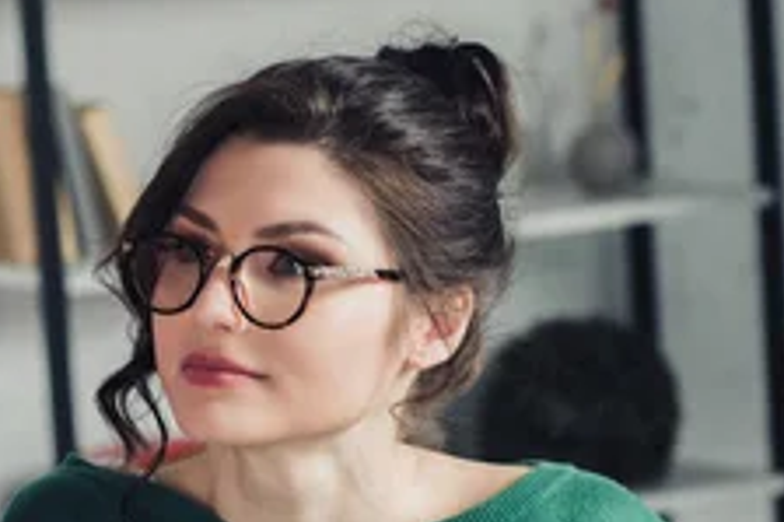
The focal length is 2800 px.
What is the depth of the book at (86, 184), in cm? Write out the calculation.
Endpoints: (59, 90), (89, 260)
Actual size ≈ 22.6 cm
Size in the image = √((89 − 59)² + (260 − 90)²) = 173 px
Depth = focal length × actual size / size in the image = 2800 × 22.6 / 173 = 365.8 cm
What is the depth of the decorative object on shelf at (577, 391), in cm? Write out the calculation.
Endpoints: (476, 404), (681, 404)
Actual size ≈ 28.6 cm
Size in the image = 681 − 476 = 205 px
Depth = focal length × actual size / size in the image = 2800 × 28.6 / 205 = 390.6 cm
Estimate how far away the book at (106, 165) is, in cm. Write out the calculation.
Endpoints: (77, 104), (122, 228)
Actual size ≈ 17.3 cm
Size in the image = √((122 − 77)² + (228 − 104)²) = 132 px
Depth = focal length × actual size / size in the image = 2800 × 17.3 / 132 = 367.0 cm
